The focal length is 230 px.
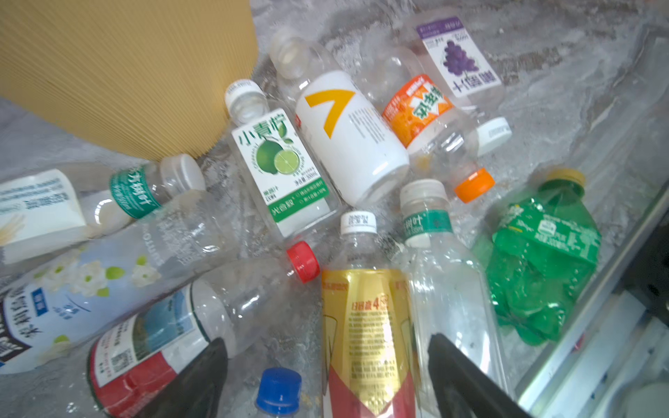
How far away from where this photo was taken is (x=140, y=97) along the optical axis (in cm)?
16.7

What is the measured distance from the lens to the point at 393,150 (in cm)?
18.4

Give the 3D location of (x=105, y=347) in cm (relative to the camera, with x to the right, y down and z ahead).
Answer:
(-13.9, 7.7, 14.6)

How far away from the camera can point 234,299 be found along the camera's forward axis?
16.7cm

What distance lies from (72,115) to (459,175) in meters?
0.318

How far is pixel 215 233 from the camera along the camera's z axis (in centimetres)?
17.8

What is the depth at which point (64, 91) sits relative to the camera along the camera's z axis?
0.150 m

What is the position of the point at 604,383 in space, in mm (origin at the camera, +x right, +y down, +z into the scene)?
(242, 136, 204)

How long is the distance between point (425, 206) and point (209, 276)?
0.180m

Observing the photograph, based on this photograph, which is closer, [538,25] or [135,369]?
[135,369]

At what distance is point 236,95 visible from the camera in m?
0.226

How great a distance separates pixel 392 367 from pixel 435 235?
3.80 inches

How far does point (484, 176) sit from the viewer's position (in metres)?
0.204

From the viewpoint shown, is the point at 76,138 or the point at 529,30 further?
the point at 529,30

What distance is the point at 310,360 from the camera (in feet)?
0.672

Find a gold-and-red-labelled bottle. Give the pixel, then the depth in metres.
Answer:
[361,326], 0.151 metres

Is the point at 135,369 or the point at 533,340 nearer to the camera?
the point at 135,369

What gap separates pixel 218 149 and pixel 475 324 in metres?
0.276
